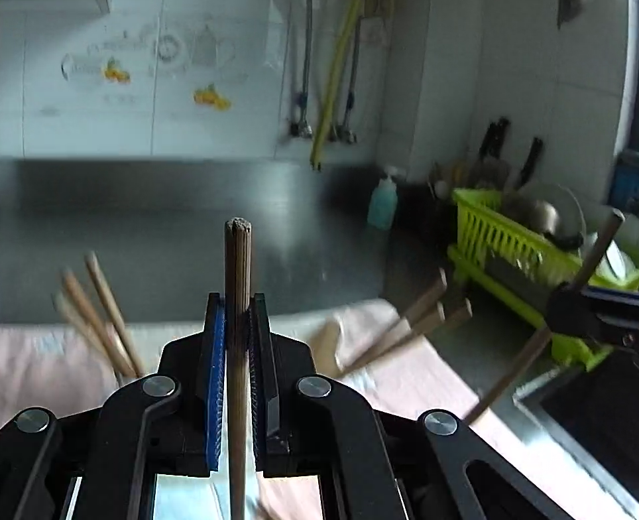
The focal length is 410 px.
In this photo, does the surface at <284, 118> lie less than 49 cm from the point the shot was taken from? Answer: no
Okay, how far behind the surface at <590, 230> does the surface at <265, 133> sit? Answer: Estimated 19.4 cm.
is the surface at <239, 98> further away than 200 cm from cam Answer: no
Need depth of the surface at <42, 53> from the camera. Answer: About 68.6 cm.
